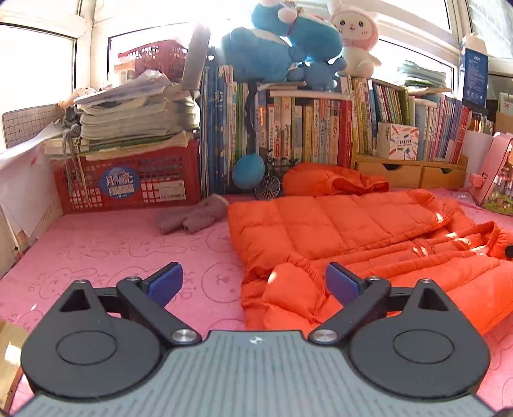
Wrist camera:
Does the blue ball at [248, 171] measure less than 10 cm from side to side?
Yes.

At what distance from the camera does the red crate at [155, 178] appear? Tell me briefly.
Roughly 47.8 cm.

